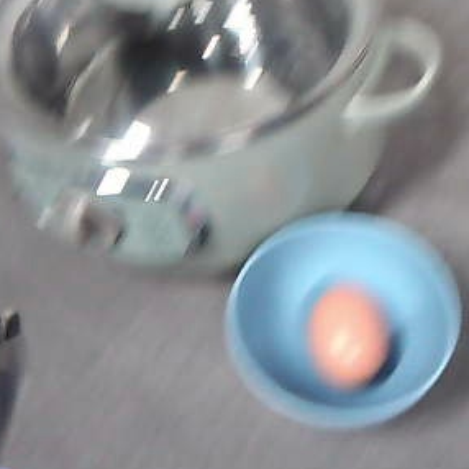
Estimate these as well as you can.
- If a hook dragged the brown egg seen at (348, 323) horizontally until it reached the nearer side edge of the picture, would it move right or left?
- Right.
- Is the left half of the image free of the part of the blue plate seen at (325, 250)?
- Yes.
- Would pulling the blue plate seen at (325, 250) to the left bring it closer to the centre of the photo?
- Yes.
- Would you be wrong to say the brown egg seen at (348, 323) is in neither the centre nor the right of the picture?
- Yes.
